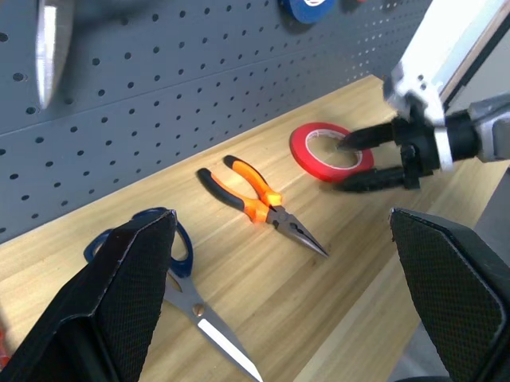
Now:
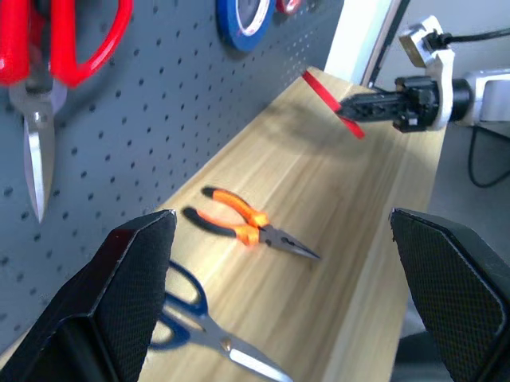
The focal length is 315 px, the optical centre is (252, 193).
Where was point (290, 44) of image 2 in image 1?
[354, 39]
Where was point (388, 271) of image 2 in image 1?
[401, 292]
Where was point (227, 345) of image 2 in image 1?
[199, 313]
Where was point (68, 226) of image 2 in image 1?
[74, 143]
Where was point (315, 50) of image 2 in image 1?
[381, 58]
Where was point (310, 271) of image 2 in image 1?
[312, 266]
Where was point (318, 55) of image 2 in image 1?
[382, 64]
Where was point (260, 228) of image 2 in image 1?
[271, 208]
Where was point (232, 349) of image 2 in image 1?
[202, 319]
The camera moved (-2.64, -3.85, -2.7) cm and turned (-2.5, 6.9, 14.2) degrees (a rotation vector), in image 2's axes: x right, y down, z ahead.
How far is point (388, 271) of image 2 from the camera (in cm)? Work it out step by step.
Same point in image 1: (401, 292)
Lens distortion: small
Without the rotation = (401, 292) rotated by (2.5, -6.9, -14.2) degrees = (373, 240)
Shift in y = 240 - 271 = -31 px
Pixels from centre = 240 - 193 = 47 px
Depth = (focal length * move down - pixels from centre * move ahead) / shift = (315 * (-3.85) - 47 * (-2.7)) / (-31) = (-1212.75 - (-126.9)) / (-31) = -1085.85 / (-31) = 35.0 cm
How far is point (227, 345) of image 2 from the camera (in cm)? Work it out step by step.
Same point in image 1: (199, 313)
Lens distortion: small
Without the rotation = (199, 313) rotated by (2.5, -6.9, -14.2) degrees = (191, 314)
Shift in x = 191 - 227 = -36 px
Pixels from centre = 191 - 252 = -61 px
Depth = (focal length * move right - pixels from centre * move ahead) / shift = (315 * (-2.64) - (-61) * (-2.7)) / (-36) = (-831.6 - 164.7) / (-36) = -996.3 / (-36) = 27.7 cm
